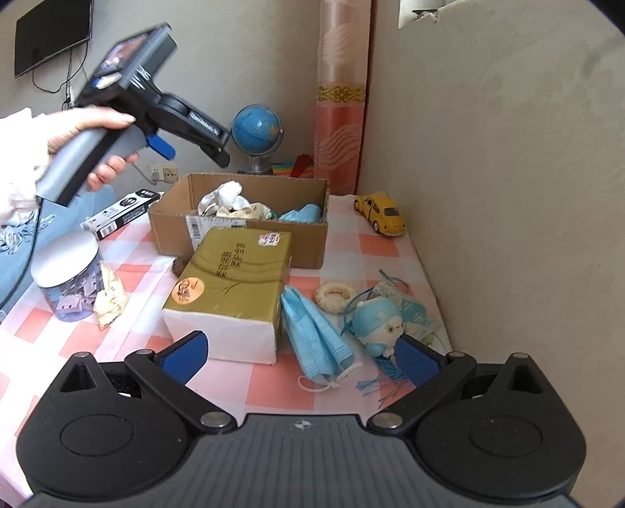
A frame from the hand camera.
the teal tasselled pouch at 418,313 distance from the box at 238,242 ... 20 cm
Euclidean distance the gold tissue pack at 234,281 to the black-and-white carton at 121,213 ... 35 cm
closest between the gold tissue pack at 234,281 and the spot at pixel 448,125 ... the gold tissue pack at 234,281
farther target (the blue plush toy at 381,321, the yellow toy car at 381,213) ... the yellow toy car
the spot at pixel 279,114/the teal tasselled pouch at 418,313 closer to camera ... the teal tasselled pouch at 418,313
